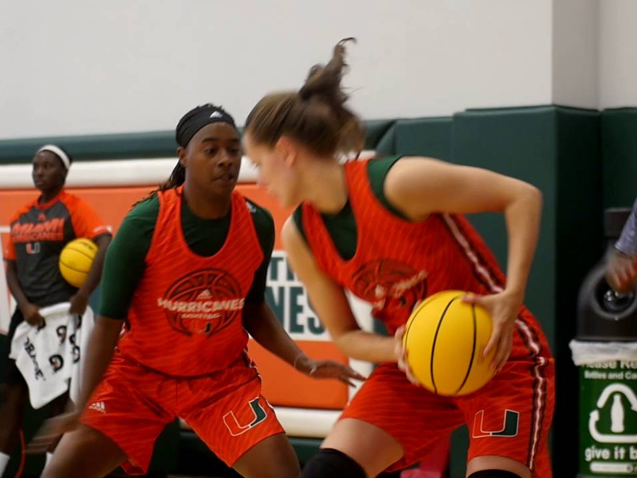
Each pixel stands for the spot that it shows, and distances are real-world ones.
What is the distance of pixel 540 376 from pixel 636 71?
18.5 feet

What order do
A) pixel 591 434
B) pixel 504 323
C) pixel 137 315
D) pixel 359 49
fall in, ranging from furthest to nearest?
pixel 359 49
pixel 591 434
pixel 137 315
pixel 504 323

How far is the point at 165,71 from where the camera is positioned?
45.7ft

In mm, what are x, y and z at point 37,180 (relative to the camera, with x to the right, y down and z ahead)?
(-1571, -329, 12432)

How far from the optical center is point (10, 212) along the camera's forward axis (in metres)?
14.4

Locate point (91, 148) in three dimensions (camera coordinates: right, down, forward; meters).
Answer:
(-1.42, -0.56, 13.90)

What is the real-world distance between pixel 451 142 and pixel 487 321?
5.97 m

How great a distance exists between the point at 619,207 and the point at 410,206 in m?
5.48

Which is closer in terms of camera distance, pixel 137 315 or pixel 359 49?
pixel 137 315

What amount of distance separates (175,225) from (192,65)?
6.45 meters

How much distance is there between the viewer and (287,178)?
19.6 feet

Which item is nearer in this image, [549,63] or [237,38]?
[549,63]

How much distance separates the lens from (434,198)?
18.8ft

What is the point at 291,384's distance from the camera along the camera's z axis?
12530mm

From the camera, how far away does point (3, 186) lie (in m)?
14.5

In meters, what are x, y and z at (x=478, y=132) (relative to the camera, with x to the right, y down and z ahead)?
(0.81, -0.54, 11.30)

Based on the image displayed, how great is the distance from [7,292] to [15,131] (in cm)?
237

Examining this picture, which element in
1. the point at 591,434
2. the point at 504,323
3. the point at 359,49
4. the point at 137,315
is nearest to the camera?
the point at 504,323

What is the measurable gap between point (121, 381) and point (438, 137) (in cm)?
461

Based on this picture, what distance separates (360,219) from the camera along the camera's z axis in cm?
592

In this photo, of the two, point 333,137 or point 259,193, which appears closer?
point 333,137

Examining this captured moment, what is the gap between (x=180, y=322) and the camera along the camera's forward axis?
7.39m

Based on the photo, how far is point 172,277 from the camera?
7289 millimetres
